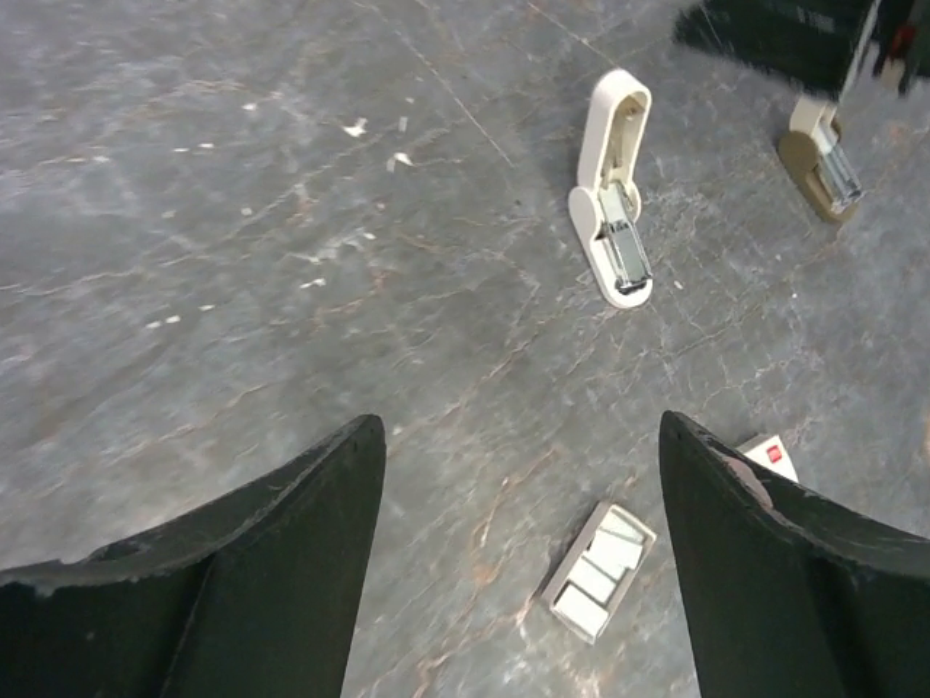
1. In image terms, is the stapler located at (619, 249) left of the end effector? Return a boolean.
False
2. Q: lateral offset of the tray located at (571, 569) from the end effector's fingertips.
2.3 centimetres right.
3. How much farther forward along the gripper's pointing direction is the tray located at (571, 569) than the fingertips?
Approximately 2.8 centimetres.
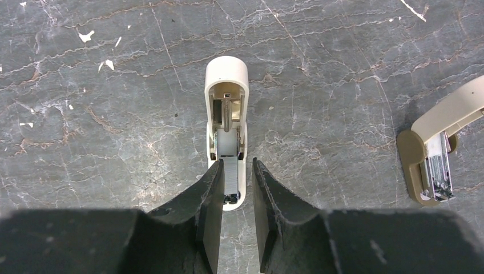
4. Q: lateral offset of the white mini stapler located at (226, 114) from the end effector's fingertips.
0.7 centimetres left.
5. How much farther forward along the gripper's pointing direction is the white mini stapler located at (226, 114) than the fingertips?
Approximately 2.0 centimetres.
